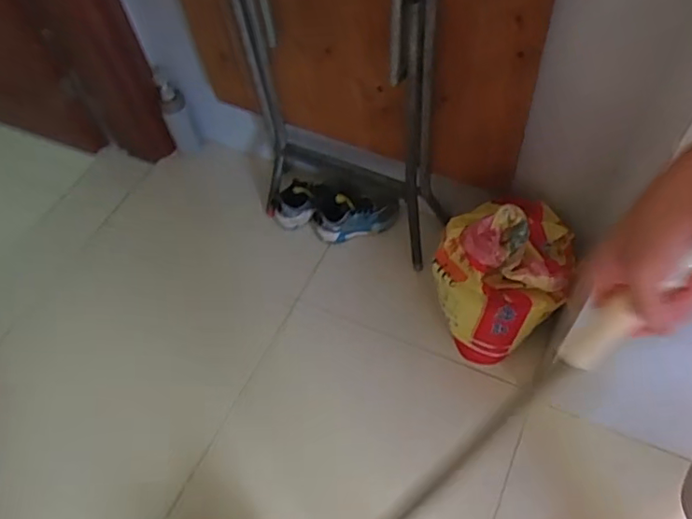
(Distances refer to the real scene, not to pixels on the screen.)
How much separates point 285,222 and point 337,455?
0.593 metres

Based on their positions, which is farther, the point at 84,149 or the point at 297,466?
the point at 84,149

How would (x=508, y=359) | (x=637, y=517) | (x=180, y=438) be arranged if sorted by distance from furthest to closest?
(x=180, y=438)
(x=508, y=359)
(x=637, y=517)

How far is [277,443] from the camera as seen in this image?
1.353 m

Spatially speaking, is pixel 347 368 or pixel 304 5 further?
pixel 347 368

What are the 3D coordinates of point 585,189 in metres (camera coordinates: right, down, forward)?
(0.533, -0.155, 1.233)

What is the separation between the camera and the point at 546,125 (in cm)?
116.0

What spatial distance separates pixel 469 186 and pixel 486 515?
2.246 ft

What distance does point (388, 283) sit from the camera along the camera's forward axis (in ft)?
4.637

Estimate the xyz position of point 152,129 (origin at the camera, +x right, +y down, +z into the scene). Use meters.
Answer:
(-0.519, -0.352, 1.577)

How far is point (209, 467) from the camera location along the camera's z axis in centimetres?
132.4

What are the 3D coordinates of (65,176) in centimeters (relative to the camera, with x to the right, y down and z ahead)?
(-80.6, -23.9, 170.8)

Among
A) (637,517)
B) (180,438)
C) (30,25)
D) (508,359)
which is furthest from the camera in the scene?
(180,438)

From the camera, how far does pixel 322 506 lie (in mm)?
1315

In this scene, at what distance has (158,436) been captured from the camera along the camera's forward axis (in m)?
1.595

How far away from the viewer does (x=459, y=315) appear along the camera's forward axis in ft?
4.018

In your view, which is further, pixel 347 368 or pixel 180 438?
pixel 180 438

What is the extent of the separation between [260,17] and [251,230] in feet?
2.343

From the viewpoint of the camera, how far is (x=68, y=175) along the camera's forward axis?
171.2 cm

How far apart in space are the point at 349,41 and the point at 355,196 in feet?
1.656

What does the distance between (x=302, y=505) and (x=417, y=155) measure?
0.837m

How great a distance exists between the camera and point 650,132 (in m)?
1.171

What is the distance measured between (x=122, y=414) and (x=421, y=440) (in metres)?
0.826
